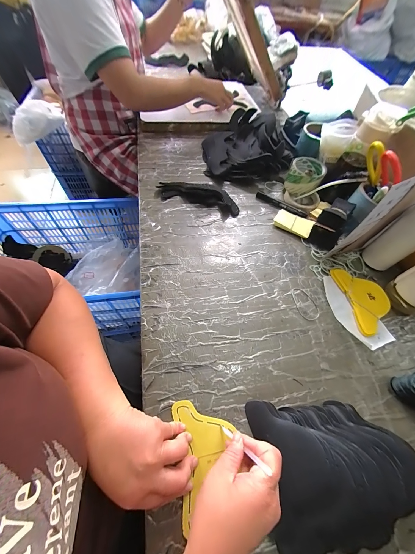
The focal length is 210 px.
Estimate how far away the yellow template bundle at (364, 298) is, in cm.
43.5
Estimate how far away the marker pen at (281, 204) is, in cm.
56.9
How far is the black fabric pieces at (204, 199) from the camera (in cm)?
54.7
